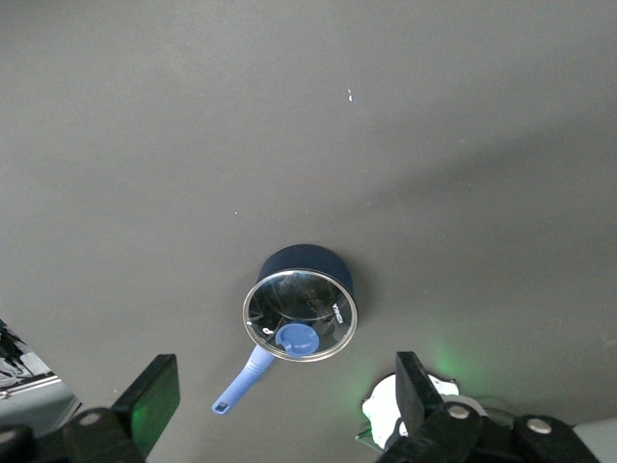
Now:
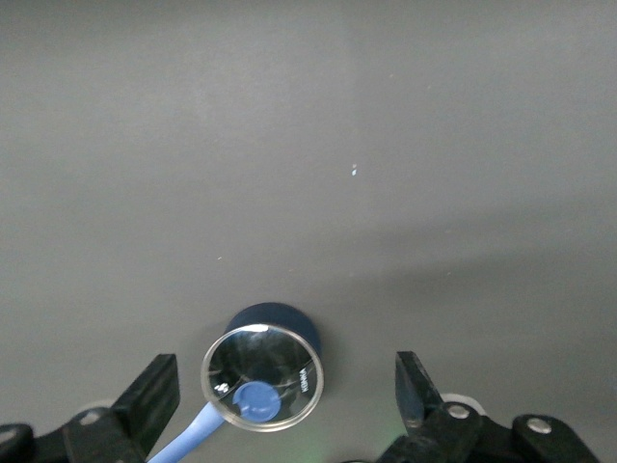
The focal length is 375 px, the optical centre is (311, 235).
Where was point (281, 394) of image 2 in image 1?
[319, 329]
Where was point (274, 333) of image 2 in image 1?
[300, 276]
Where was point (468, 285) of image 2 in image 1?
[492, 192]
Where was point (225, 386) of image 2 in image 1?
[266, 330]
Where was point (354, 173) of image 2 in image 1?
[350, 98]
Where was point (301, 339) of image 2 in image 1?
[328, 276]
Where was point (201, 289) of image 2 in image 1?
[226, 245]
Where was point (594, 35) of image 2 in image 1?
out of view
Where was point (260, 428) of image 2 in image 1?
[308, 359]
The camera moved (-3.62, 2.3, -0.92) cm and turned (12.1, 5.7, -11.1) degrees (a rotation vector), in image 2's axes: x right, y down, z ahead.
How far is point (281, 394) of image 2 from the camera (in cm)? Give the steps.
Match in image 1: (319, 329)
Lens distortion: small
Without the rotation = (319, 329) rotated by (-12.1, -5.7, 11.1) degrees = (253, 416)
Parallax in x = 253 - 281 = -28 px
Pixels from centre = 253 - 311 = -58 px
Depth = (focal length × move right - pixels from centre × move ahead) / parallax = (375 × (-3.62) - (-58) × (-0.92)) / (-28) = (-1357.5 - 53.36) / (-28) = -1410.86 / (-28) = 50.4 cm
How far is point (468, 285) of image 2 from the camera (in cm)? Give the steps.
Match in image 1: (492, 192)
Lens distortion: small
Without the rotation = (492, 192) rotated by (-12.1, -5.7, 11.1) degrees = (446, 302)
Parallax in x = 446 - 468 = -22 px
Pixels from centre = 446 - 311 = 135 px
Depth = (focal length × move right - pixels from centre × move ahead) / parallax = (375 × (-3.62) - 135 × (-0.92)) / (-22) = (-1357.5 - (-124.2)) / (-22) = -1233.3 / (-22) = 56.1 cm
